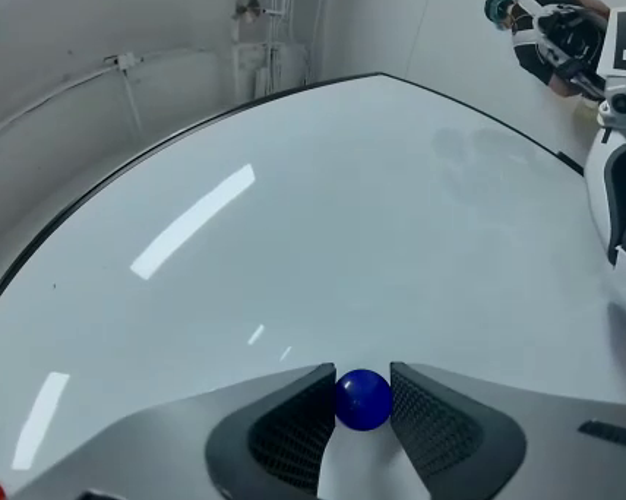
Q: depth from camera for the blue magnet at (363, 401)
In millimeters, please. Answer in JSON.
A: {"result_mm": 98}
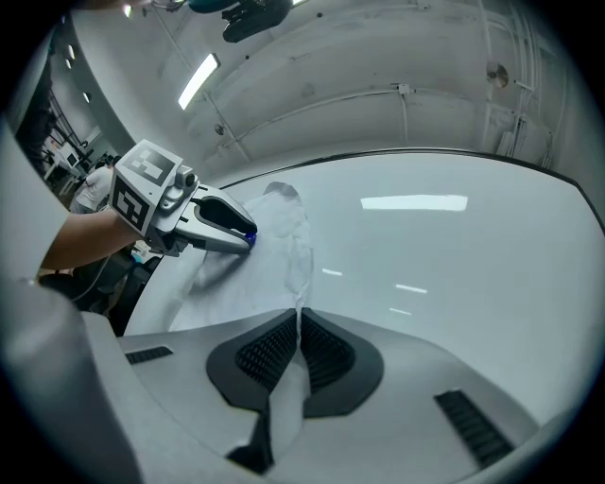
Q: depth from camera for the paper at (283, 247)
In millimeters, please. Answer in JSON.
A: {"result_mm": 174}
